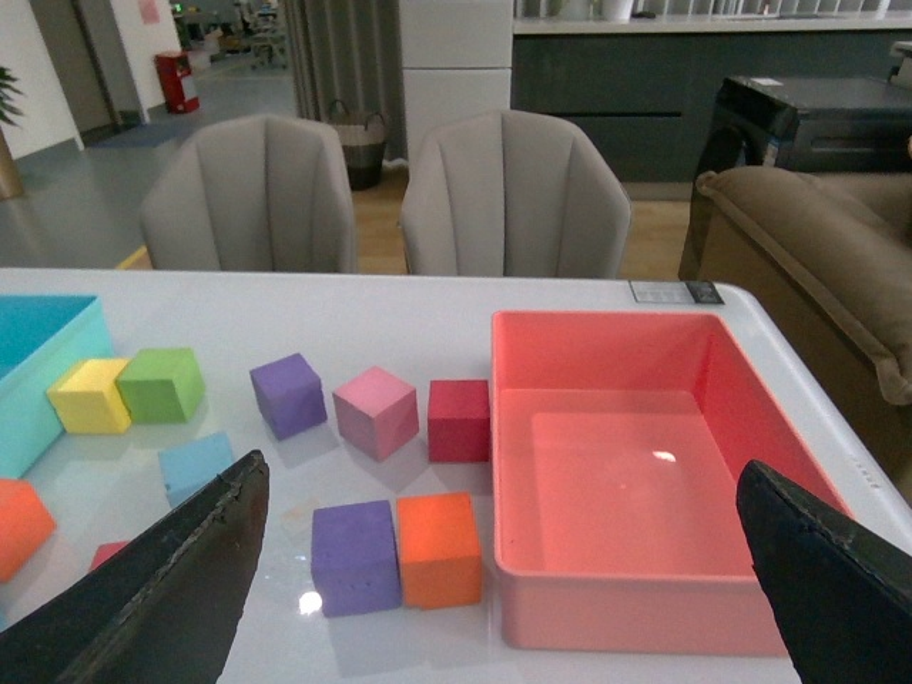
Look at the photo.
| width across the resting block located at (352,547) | 6 centimetres |
